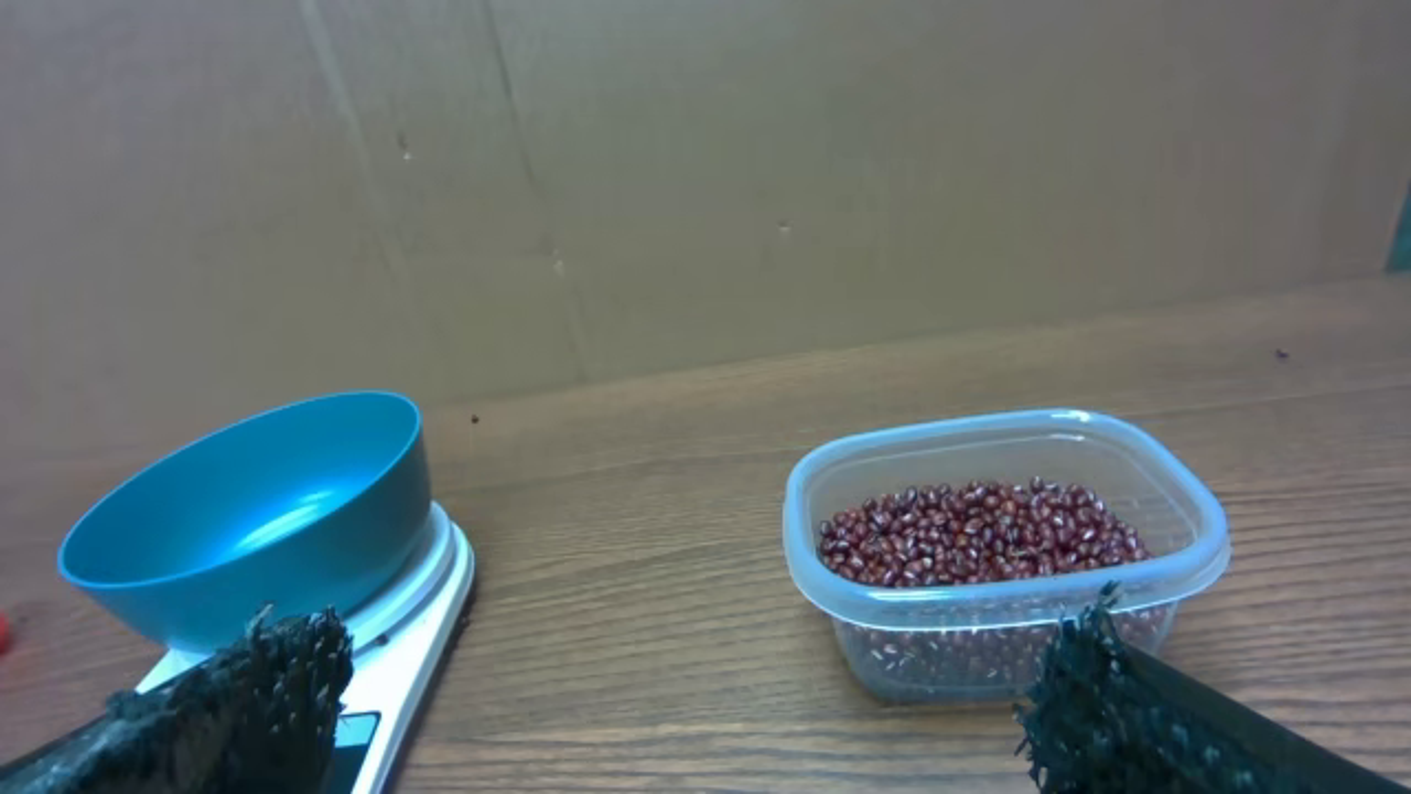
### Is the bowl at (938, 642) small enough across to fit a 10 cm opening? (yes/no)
No.

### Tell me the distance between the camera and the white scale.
35.4 cm.

